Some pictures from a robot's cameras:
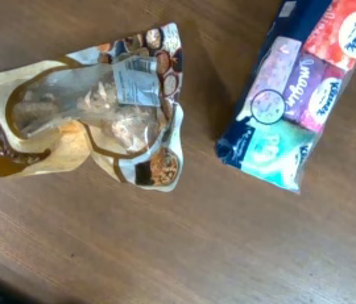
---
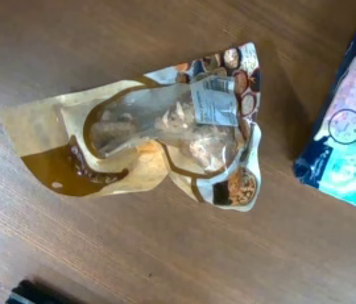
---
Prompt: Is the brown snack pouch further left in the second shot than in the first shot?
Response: No.

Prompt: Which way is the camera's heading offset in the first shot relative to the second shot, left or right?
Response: Right.

